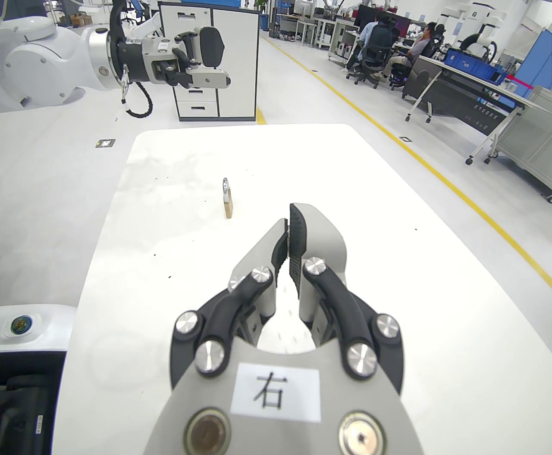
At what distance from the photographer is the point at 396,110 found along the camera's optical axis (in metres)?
2.918

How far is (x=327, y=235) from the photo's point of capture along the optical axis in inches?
3.83

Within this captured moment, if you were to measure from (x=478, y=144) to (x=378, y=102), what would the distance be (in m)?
1.435

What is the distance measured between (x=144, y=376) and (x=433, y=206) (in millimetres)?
1938

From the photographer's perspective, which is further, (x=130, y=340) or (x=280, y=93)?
(x=280, y=93)

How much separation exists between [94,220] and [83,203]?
20.5cm

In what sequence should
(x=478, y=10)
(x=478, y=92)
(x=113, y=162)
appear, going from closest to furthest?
(x=113, y=162) → (x=478, y=92) → (x=478, y=10)

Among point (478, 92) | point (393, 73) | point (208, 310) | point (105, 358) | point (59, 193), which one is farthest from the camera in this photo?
point (393, 73)

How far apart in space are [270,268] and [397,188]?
0.448m

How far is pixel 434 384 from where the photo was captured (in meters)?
0.209

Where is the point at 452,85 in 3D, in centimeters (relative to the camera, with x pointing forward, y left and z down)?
(223.4, -201.8, -150.6)

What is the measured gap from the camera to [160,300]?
0.251 m

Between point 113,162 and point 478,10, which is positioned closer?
point 113,162

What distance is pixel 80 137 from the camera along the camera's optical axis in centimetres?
174.8

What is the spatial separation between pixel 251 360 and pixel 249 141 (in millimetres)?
537

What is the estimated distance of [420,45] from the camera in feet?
9.952

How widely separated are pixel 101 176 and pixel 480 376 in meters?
2.026

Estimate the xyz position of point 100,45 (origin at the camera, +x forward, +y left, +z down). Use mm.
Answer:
(241, 231, -223)

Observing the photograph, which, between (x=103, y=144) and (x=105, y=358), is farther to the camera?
(x=103, y=144)

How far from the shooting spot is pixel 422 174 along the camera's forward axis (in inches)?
72.74

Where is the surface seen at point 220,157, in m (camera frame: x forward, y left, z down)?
(0.475, 0.130, -0.136)

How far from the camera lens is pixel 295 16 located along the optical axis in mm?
4513

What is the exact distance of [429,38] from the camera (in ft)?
9.641
